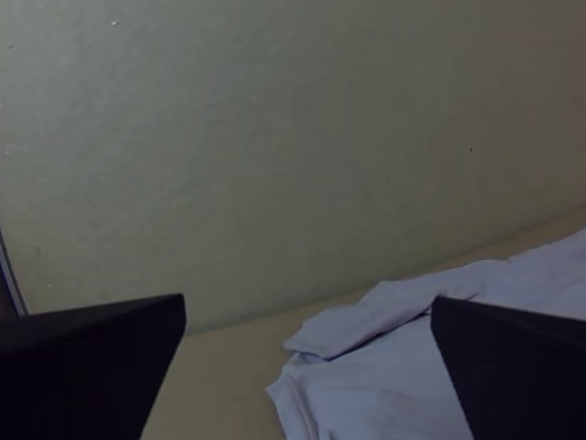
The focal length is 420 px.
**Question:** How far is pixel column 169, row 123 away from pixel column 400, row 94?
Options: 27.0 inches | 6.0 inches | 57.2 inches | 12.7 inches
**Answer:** 12.7 inches

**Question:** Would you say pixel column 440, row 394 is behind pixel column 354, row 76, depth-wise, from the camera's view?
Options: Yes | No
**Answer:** No

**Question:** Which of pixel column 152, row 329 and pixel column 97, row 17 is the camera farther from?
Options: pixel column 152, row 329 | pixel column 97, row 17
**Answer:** pixel column 97, row 17

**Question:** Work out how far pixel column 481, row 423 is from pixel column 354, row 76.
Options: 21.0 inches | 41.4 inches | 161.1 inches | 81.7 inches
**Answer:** 21.0 inches

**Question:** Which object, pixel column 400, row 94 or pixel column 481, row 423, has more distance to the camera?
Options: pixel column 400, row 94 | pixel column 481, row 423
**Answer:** pixel column 400, row 94

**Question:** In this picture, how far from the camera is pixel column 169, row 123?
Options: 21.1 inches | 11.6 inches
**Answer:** 21.1 inches

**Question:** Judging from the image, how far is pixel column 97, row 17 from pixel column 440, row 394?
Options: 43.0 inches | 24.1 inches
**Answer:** 24.1 inches

